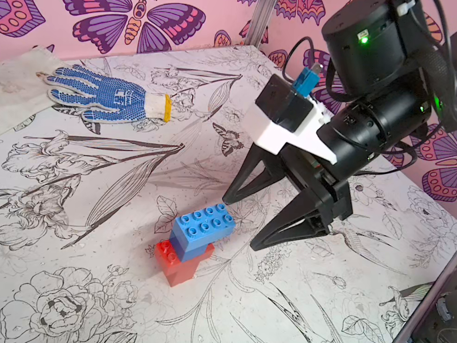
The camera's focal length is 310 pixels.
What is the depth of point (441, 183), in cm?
70.3
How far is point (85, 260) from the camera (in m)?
0.378
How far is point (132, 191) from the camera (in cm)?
46.3
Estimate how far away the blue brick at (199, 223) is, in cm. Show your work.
Physical span ~ 3.6 cm
Edge pixels: (194, 212), (208, 243)
Span in the image = sqrt((208 - 194)**2 + (243 - 212)**2) = 34 px
Depth = focal length * physical span / span in the image = 310 * 3.6 / 34 = 32.8 cm
